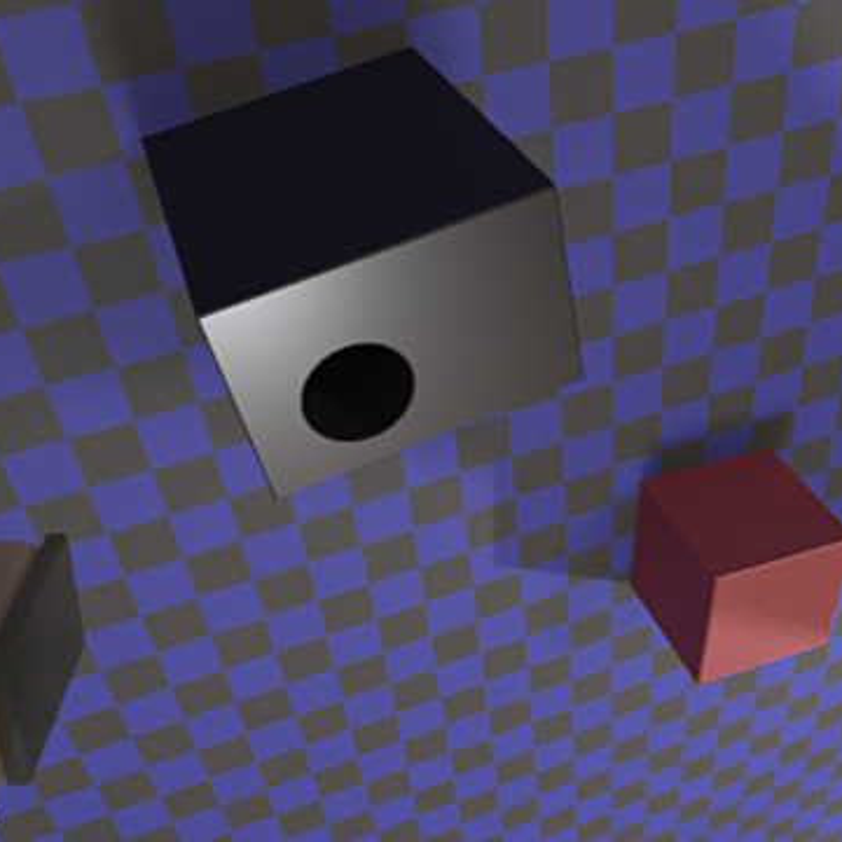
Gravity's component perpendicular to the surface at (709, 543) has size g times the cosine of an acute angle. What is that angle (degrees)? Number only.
90
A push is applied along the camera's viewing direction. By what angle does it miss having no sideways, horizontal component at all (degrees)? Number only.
40
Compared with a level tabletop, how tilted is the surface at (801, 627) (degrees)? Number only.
0
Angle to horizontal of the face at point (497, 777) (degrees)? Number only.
0
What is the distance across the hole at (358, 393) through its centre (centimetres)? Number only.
2.1
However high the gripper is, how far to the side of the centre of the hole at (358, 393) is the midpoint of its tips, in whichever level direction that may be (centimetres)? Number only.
3.2
